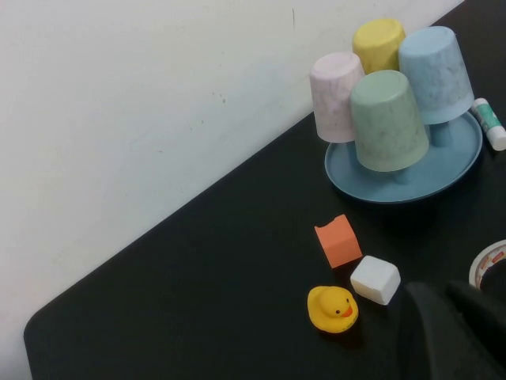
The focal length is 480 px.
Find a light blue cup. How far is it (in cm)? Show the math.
Position in the image: (437, 75)
Opposite edges: (420, 30), (449, 120)
Apparent size = √((449 - 420)² + (120 - 30)²) = 95 px
Physical size ≈ 9.8 cm
Distance = focal length × physical size / apparent size = 480 × 9.8 / 95 = 49.5 cm
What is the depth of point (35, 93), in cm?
52.7
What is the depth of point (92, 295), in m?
0.622
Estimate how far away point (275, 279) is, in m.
0.523
